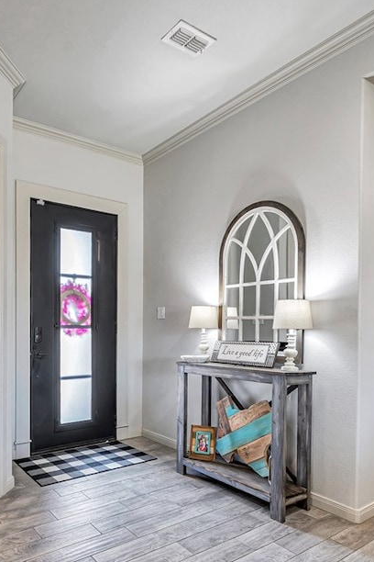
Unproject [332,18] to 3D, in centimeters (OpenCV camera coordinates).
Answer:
(79, -143, 257)

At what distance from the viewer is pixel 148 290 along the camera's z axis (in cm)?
416

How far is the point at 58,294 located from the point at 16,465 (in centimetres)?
146

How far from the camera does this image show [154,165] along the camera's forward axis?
167 inches

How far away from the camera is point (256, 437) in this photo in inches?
108

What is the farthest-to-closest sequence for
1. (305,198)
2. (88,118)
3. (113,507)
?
1. (88,118)
2. (305,198)
3. (113,507)

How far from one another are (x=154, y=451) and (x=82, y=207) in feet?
7.53

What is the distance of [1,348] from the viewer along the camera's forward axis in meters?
2.63

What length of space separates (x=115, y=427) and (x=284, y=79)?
317cm

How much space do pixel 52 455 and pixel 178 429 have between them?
3.79ft

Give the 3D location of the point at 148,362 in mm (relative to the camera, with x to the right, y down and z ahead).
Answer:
(-394, 820, 4075)

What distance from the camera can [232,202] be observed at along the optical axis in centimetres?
338

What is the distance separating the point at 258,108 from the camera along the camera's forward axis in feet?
10.6

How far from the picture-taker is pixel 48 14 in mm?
2437

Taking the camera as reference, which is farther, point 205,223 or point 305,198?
point 205,223

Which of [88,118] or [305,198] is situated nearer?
[305,198]

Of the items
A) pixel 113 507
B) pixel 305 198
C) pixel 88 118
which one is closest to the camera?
pixel 113 507

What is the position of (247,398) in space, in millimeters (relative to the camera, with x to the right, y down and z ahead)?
(447, 876, 3057)

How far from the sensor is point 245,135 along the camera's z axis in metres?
3.32

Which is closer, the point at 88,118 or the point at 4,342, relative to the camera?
the point at 4,342

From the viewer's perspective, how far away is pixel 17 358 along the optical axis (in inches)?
131

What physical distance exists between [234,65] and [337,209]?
119 cm

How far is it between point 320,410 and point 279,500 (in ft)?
1.99
